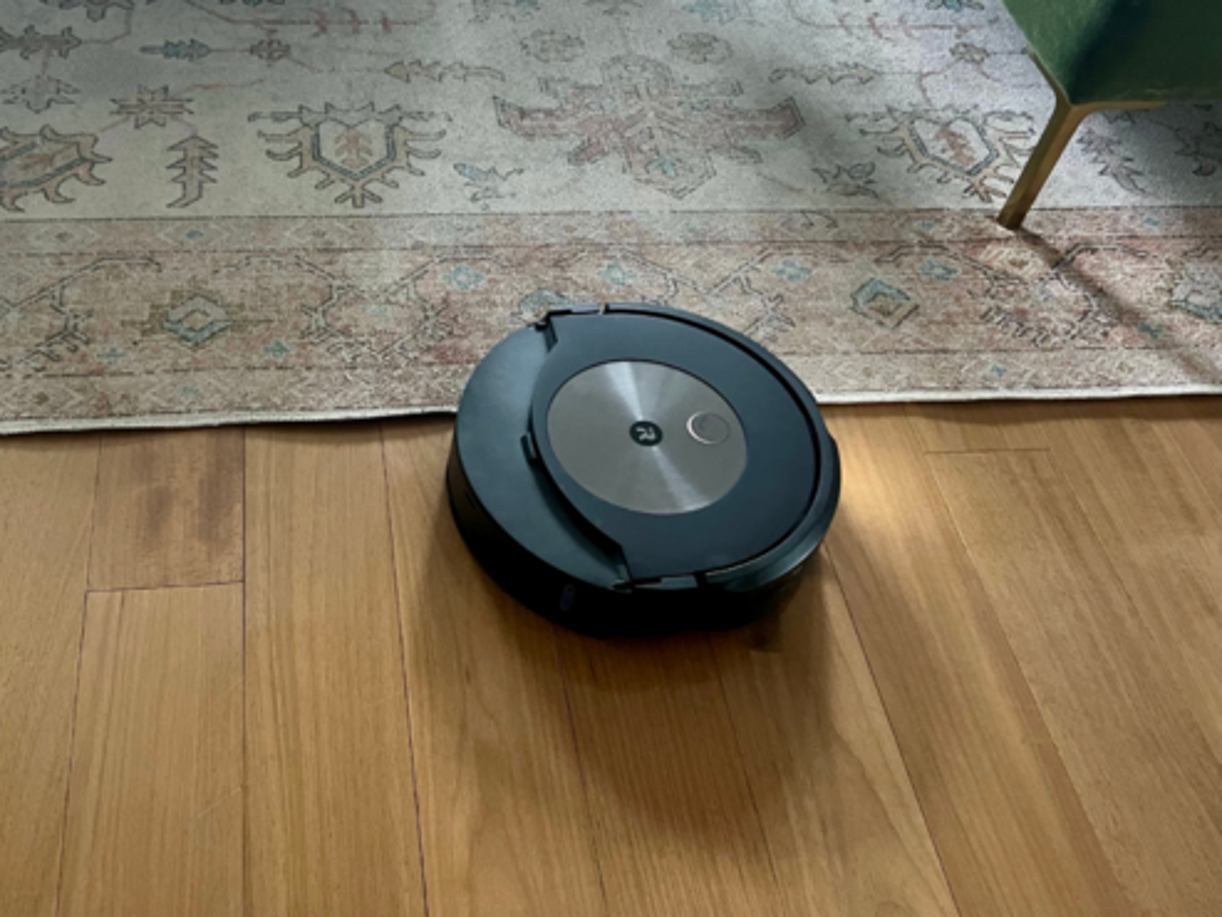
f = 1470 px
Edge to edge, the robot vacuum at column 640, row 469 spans 1.1 feet.
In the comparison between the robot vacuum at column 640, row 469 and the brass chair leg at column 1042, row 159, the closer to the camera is the robot vacuum.
